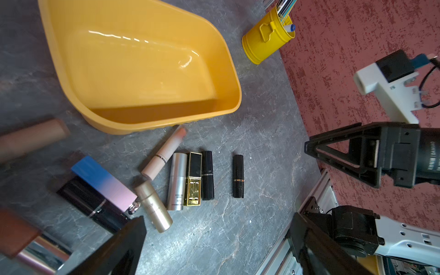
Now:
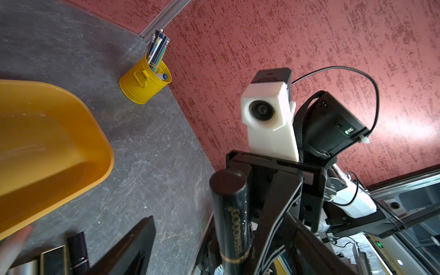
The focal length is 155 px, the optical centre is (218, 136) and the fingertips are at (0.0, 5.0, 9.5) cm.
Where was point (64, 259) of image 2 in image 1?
[200, 164]
